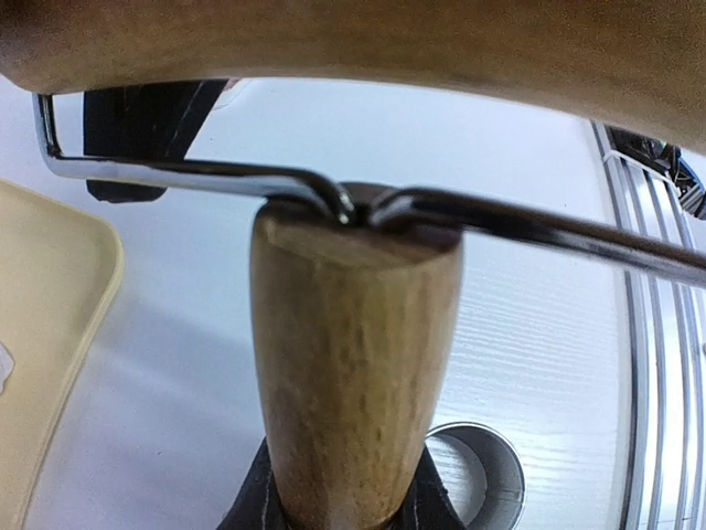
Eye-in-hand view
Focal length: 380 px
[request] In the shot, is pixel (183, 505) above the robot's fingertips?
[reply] no
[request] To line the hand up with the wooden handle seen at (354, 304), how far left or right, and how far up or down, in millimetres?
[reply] 1 millimeter right, then 65 millimeters up
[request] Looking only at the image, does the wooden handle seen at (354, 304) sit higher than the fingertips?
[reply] yes
